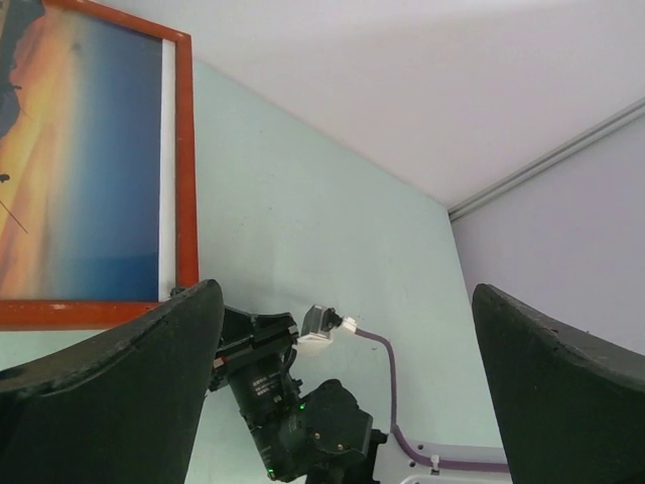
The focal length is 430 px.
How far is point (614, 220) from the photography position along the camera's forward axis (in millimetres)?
878

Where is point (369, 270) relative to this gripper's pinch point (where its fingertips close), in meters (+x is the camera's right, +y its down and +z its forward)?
(0.081, 0.036, 0.669)

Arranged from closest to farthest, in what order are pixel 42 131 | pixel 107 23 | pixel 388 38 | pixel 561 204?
pixel 42 131, pixel 107 23, pixel 388 38, pixel 561 204

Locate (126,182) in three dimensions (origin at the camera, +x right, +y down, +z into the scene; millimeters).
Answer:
(-218, -67, 497)

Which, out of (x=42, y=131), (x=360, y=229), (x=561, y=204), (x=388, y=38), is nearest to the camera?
(x=42, y=131)

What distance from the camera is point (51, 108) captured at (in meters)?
0.493

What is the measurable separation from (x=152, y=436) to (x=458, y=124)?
93.2 cm

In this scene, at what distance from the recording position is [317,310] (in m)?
0.502

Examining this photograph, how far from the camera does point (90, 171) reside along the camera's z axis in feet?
1.587

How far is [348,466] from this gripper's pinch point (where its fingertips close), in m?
0.279

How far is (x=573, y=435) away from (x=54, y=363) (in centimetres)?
10.1

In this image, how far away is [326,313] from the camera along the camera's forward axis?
0.491 metres

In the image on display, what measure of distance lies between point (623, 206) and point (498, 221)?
0.289 metres

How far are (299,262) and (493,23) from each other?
1.720 ft

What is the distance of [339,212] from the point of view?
836mm

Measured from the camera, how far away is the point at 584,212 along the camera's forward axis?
933 millimetres

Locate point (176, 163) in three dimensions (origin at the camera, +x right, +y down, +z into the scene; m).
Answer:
(-0.172, -0.092, 0.524)

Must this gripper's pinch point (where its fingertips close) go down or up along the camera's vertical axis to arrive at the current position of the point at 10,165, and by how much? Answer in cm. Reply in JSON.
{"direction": "up", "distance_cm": 9.4}

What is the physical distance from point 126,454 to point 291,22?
2.423 ft

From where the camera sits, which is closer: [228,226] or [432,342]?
[228,226]

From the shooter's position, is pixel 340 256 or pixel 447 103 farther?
pixel 447 103

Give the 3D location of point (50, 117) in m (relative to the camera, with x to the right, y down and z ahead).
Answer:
(-0.295, -0.135, 0.488)

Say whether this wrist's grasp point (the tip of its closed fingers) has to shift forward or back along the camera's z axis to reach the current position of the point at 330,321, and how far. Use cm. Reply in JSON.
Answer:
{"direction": "forward", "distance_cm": 33.4}

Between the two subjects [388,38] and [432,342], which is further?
[432,342]

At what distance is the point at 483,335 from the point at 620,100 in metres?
1.002

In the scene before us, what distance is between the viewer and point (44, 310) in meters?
0.412

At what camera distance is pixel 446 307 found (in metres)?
0.952
